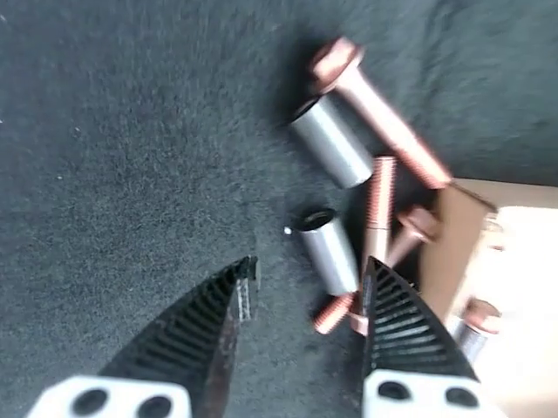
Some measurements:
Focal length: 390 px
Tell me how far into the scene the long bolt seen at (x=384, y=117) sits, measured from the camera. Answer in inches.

Looking through the camera, the long bolt seen at (x=384, y=117) is about 6.0 inches away.

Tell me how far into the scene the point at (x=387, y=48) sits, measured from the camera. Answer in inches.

Looking through the camera, the point at (x=387, y=48) is about 6.3 inches away.

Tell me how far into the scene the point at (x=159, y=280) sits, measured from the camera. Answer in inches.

Looking through the camera, the point at (x=159, y=280) is about 7.1 inches away.

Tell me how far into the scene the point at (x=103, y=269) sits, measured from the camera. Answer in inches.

Looking through the camera, the point at (x=103, y=269) is about 6.8 inches away.

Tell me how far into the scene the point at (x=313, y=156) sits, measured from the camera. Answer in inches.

Looking through the camera, the point at (x=313, y=156) is about 6.7 inches away.

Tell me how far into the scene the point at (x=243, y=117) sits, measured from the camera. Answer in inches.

Looking through the camera, the point at (x=243, y=117) is about 6.3 inches away.

